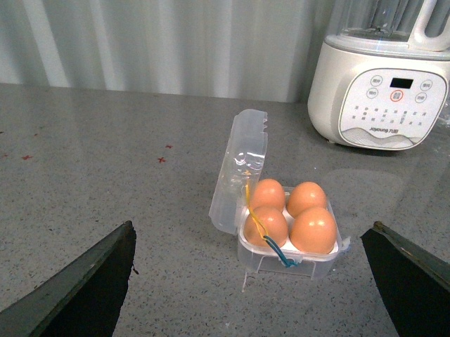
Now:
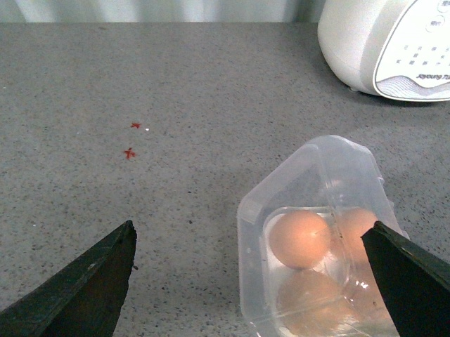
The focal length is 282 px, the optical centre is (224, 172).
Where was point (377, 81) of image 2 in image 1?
[342, 131]
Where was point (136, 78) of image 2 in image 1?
[173, 123]
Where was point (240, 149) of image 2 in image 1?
hidden
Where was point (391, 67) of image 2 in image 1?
[350, 121]
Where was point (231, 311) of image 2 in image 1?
[213, 245]
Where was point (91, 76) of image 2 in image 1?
[143, 119]
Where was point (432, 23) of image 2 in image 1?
[370, 92]
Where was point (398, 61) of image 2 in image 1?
[353, 117]
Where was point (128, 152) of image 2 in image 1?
[160, 159]
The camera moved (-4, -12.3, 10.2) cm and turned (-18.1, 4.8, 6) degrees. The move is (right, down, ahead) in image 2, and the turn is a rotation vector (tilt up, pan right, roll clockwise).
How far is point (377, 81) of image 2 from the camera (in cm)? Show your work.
Match in image 1: (342, 131)
Lens distortion: small
Corrected for the turn = (342, 131) rotated by (18.1, -4.8, -6) degrees = (316, 23)
Parallax in x = 316 - 377 = -61 px
Pixels from centre = 316 - 224 = 92 px
Depth = (focal length × move right - pixels from centre × move ahead) / parallax = (282 × (-4) - 92 × 10.2) / (-61) = (-1128 - 938.4) / (-61) = -2066.4 / (-61) = 33.9 cm
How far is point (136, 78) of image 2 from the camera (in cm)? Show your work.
Match in image 1: (173, 123)
Lens distortion: small
Corrected for the turn = (173, 123) rotated by (18.1, -4.8, -6) degrees = (130, 28)
Parallax in y = 28 - 78 = -50 px
Pixels from centre = 28 - 172 = -144 px
Depth = (focal length × move down - pixels from centre × move ahead) / parallax = (282 × (-12.3) - (-144) × 10.2) / (-50) = (-3468.6 - (-1468.8)) / (-50) = -1999.8 / (-50) = 40.0 cm
